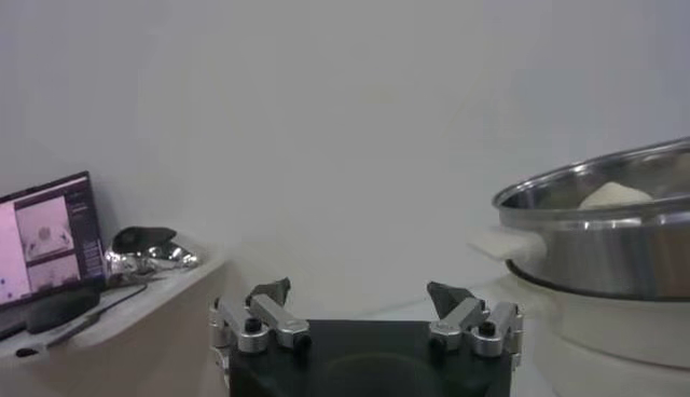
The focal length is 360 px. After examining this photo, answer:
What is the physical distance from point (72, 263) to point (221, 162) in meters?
0.38

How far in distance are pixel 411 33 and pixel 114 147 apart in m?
0.65

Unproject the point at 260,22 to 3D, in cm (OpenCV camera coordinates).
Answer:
(-16.9, -34.7, 68.9)

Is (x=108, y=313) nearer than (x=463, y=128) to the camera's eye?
Yes

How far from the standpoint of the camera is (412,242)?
27.69 inches

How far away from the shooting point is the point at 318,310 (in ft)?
2.42

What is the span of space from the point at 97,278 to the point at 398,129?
683mm

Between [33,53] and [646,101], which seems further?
[33,53]

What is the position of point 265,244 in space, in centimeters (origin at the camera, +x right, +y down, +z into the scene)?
(-16.7, 9.1, 73.2)

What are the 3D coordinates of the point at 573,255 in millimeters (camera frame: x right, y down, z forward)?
(183, 44, 284)

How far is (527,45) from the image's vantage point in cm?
63.8

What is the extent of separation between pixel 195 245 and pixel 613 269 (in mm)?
696

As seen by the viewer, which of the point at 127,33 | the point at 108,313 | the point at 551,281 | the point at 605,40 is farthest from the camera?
the point at 127,33

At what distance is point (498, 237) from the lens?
343 millimetres

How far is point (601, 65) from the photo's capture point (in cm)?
62.3

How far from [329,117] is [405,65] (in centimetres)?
17.4

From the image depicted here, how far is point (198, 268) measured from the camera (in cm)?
67.3

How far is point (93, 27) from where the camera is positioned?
723 millimetres

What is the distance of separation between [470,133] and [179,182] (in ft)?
1.94

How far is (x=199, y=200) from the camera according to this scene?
734 mm

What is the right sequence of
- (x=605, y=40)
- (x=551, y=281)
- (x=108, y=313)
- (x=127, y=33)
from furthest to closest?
(x=127, y=33)
(x=605, y=40)
(x=108, y=313)
(x=551, y=281)

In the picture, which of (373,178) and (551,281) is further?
(373,178)

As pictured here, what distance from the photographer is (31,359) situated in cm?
40.8
